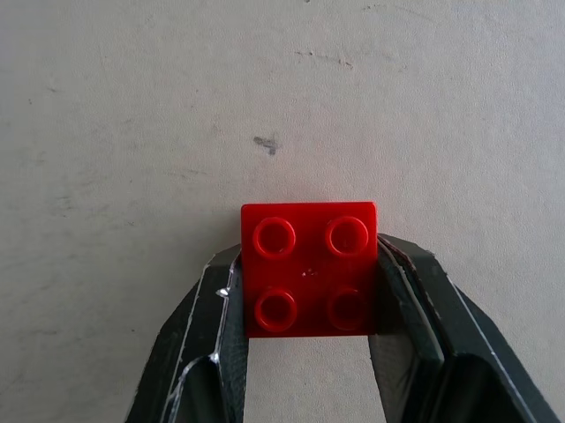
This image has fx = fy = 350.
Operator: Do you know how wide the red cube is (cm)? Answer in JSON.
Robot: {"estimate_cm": 3.1}
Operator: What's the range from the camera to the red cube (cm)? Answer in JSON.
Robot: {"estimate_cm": 8.1}
